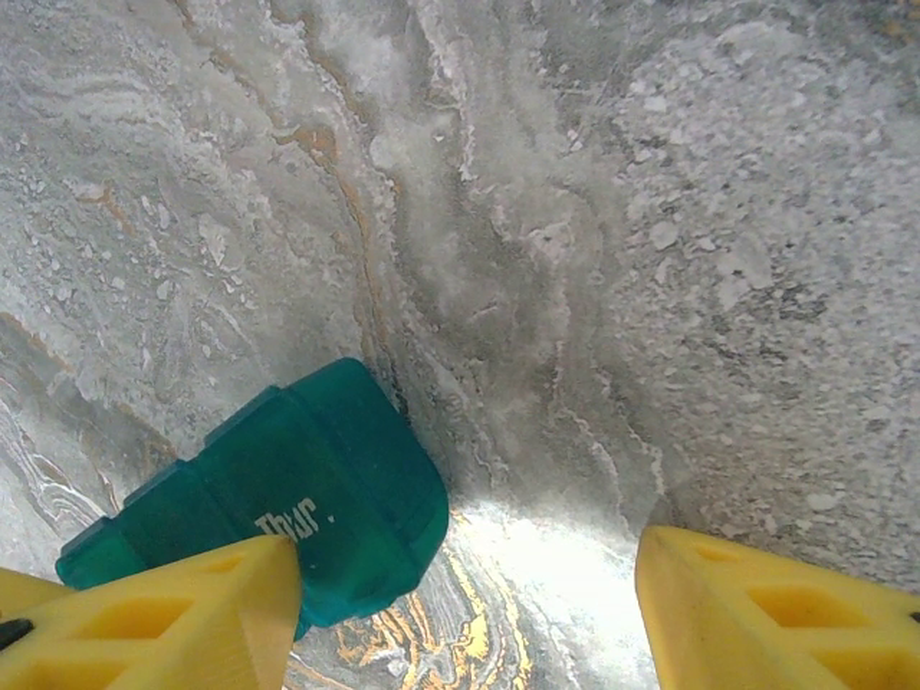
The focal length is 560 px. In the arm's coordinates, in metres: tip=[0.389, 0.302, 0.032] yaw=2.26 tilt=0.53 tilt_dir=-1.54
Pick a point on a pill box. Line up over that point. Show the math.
Pill box: pixel (309, 490)
Spot straight below the gripper: (497, 525)
Gap right in the picture: about -0.022 m
Gap up in the picture: about 0.012 m
Picture right, in the arm's axes = (cos(yaw), sin(yaw)) = (cos(2.26), sin(2.26)) = (-0.636, 0.772)
Picture up, in the arm's axes = (-sin(yaw), cos(yaw)) = (-0.772, -0.636)
Move = gap right * picture right + gap up * picture up = -0.022 * (-0.636, 0.772) + 0.012 * (-0.772, -0.636) = (0.005, -0.025) m
New position = tip + move = (0.389, 0.302) + (0.005, -0.025) = (0.394, 0.277) m
Length of the move = sqrt(0.005^2 + (-0.025)^2) = 0.025 m
Lined up to begin with (within 0.02 m)? 0.025 >= 0.02, so no
